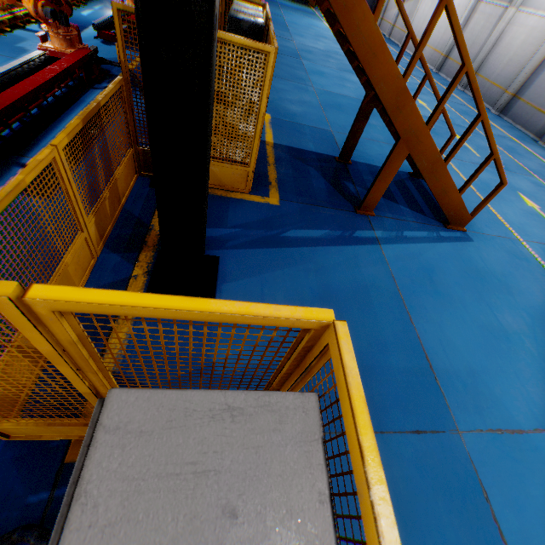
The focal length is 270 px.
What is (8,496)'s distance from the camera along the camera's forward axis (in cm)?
205

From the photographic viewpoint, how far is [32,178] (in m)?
2.20

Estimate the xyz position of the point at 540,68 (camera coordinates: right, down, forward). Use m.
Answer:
(13.48, -10.27, 13.72)

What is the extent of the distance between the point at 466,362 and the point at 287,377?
3.68 metres

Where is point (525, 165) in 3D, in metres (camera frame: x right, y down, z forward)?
(9.81, -4.14, 10.55)

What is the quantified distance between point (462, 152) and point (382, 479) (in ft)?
40.3

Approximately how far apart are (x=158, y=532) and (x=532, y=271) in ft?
25.5

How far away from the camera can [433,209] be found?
21.4ft

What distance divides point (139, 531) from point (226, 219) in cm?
432

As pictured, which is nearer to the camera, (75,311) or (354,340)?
(75,311)

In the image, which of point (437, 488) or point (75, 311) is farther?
point (437, 488)

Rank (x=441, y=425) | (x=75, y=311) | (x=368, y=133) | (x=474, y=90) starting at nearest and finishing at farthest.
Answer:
(x=75, y=311) → (x=441, y=425) → (x=474, y=90) → (x=368, y=133)

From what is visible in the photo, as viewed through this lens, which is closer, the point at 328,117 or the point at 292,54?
the point at 328,117

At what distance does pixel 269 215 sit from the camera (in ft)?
16.2

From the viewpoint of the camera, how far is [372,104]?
6059 mm

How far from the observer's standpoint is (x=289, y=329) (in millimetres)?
1063

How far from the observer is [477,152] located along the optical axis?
10250mm

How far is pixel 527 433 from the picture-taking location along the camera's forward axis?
11.0 ft

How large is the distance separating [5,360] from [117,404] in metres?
2.26

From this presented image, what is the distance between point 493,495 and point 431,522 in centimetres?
85

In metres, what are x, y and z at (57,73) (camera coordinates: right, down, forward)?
(-4.17, -3.86, 5.29)

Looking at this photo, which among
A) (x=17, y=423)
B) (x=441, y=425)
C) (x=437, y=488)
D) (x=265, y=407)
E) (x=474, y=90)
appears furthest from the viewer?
(x=474, y=90)

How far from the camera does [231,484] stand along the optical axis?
66 cm
